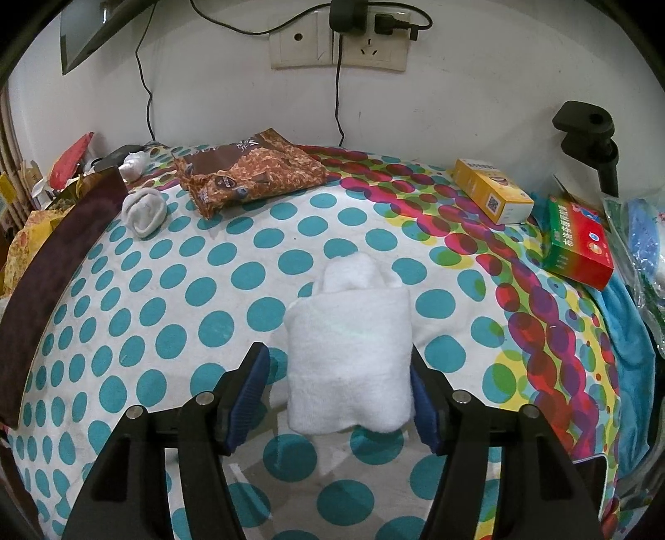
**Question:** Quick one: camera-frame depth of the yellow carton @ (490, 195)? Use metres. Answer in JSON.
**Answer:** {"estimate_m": 0.203}

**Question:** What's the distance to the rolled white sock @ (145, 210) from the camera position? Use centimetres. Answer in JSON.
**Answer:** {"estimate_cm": 18.3}

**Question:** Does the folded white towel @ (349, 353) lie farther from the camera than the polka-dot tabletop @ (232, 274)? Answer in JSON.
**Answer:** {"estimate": false}

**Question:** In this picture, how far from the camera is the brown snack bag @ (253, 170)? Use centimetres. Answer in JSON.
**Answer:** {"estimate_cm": 20.8}

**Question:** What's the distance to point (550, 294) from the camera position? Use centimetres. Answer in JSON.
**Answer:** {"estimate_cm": 15.2}

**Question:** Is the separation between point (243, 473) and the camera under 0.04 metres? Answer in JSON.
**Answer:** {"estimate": false}

